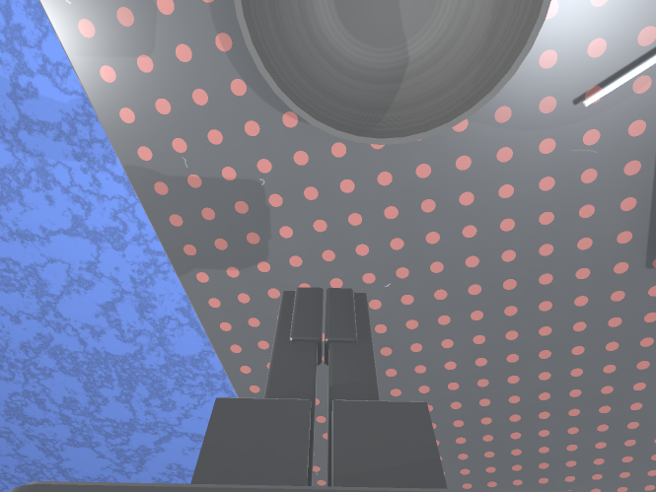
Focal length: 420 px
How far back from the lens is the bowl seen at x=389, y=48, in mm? 220
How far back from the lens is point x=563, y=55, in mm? 219
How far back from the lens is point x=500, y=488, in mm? 411
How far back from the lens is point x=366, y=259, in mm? 291
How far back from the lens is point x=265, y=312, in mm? 320
